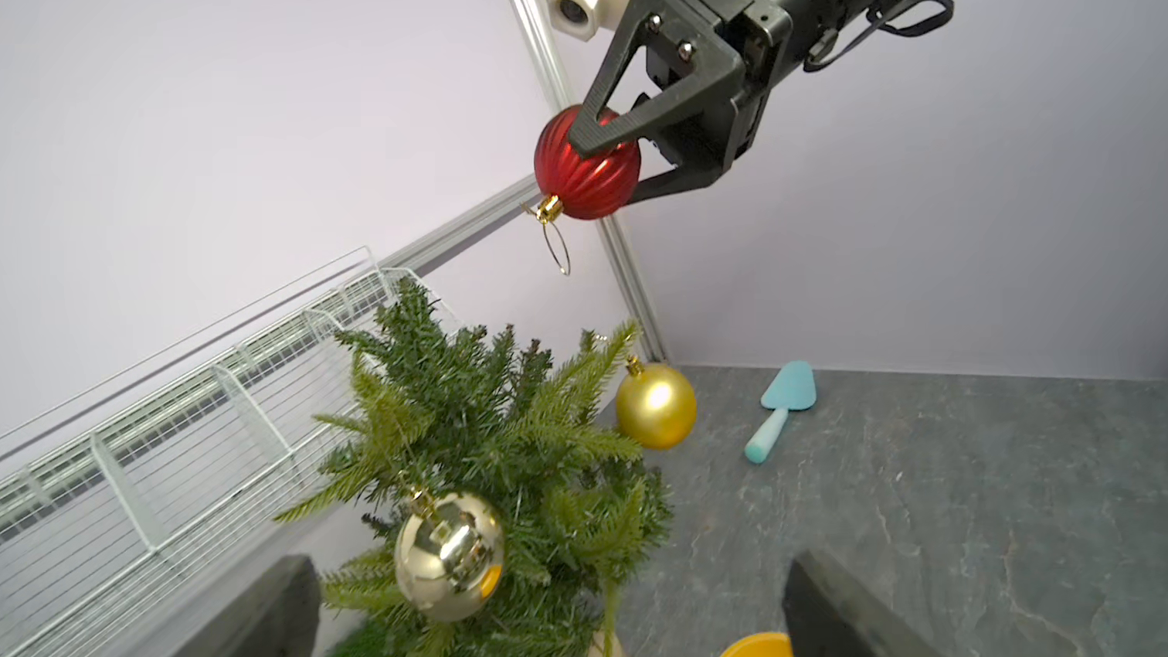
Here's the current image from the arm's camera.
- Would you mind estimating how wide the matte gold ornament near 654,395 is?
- 0.056 meters.
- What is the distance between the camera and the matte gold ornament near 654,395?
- 0.356 meters.
